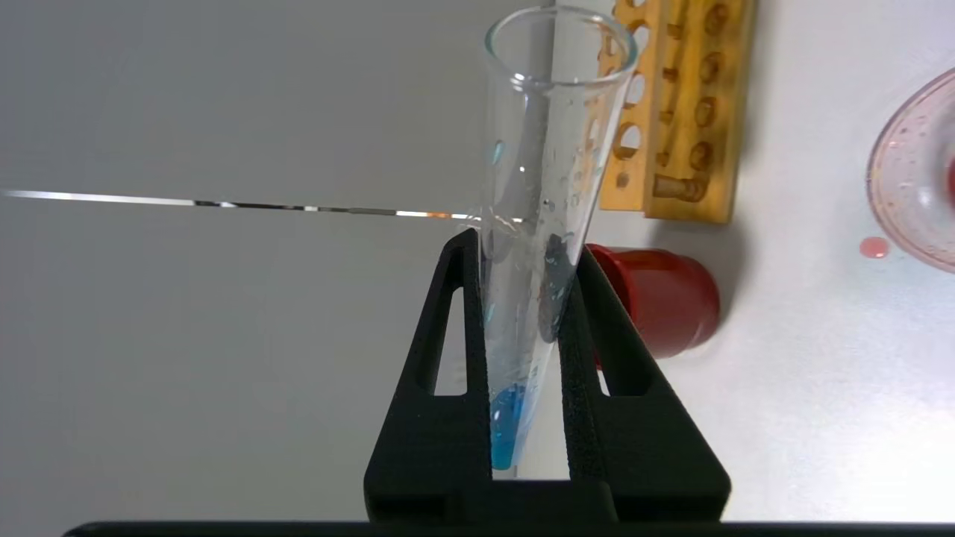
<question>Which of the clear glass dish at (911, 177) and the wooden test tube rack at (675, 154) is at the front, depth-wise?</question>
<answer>the clear glass dish</answer>
